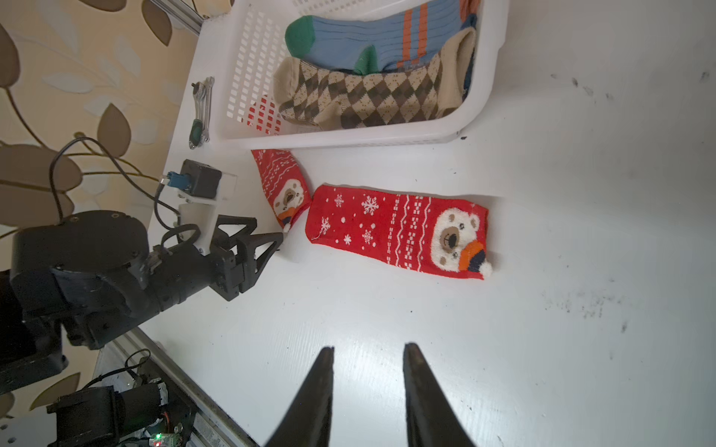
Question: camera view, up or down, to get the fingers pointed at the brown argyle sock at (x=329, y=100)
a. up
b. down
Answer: a

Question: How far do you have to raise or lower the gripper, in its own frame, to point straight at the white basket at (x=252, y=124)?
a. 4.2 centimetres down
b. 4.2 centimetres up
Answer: b

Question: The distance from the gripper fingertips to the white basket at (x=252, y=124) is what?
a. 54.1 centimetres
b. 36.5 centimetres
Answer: b

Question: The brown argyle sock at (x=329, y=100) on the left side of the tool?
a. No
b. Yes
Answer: b

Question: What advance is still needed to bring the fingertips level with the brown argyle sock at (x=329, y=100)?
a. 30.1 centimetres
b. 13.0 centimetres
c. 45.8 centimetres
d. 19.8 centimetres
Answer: a

